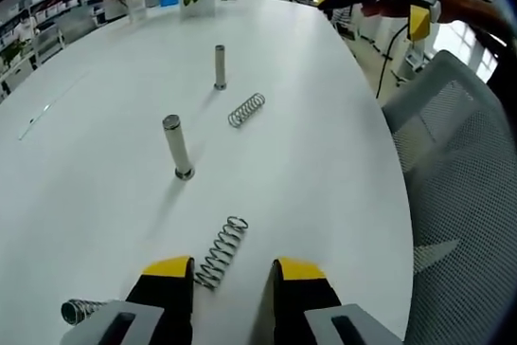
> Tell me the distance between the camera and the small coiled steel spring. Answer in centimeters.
12.8
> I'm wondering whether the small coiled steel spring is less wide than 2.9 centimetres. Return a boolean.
true
